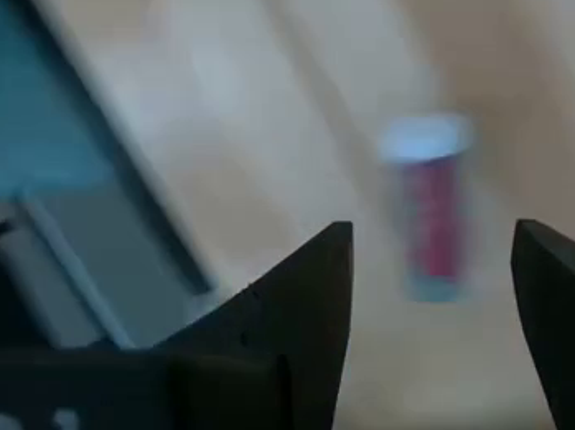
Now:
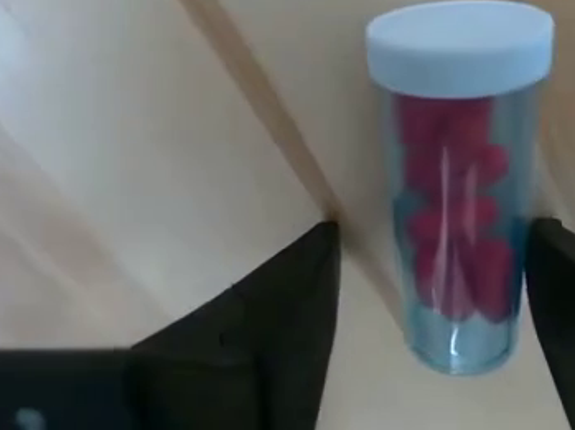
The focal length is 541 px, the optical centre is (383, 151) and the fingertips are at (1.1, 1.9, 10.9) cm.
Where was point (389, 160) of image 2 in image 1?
[396, 186]
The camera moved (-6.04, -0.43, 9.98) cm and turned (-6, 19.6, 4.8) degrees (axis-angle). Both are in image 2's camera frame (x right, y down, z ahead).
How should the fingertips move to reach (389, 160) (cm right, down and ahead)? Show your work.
Same point in image 1: (396, 186)
Lens distortion: small
Without the rotation = (396, 186) rotated by (6, -19.6, -4.8) degrees = (206, 136)
Parallax in x = 206 − 389 = -183 px
Pixels from centre = 206 − 383 = -177 px
Depth = (focal length × move right − pixels from centre × move ahead) ÷ parallax = (541 × (-6.04) − (-177) × 9.98) ÷ (-183) = (-3267.64 − (-1766.46)) ÷ (-183) = -1501.18 ÷ (-183) = 8.2 cm
Right of the camera = (x − centre x) × depth ÷ focal length = (389 − 383) × 8.2 ÷ 541 = 0.1 cm
Down from the camera = (y − centre y) × depth ÷ focal length = (160 − 151) × 8.2 ÷ 541 = 0.1 cm
From the fingertips = (right, down, depth) − fingertips = (0.1, 0.1, 8.2) − (1.1, 1.9, 10.9) = (-1.0, -1.8, -2.7) cm
If I closed now, would that point be between the fingertips? no
